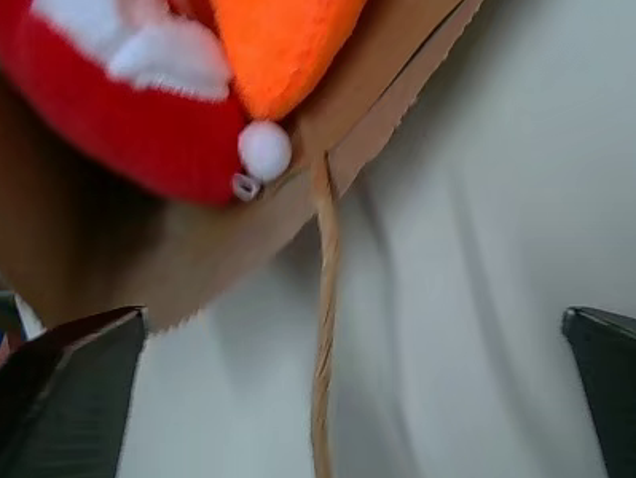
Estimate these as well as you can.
Which object, the point at (251, 59) or the point at (59, 391), has more distance to the camera?
The point at (251, 59)
If I'm looking through this camera, how far away is the point at (486, 429)? Say it as you would aloud.
Eleven centimetres
Compared with the point at (590, 340), is the point at (125, 7) closer to the camera? Return a boolean.
False
Tell me the distance from the viewpoint to the point at (192, 99). Say it as you would aloud.
Fourteen centimetres
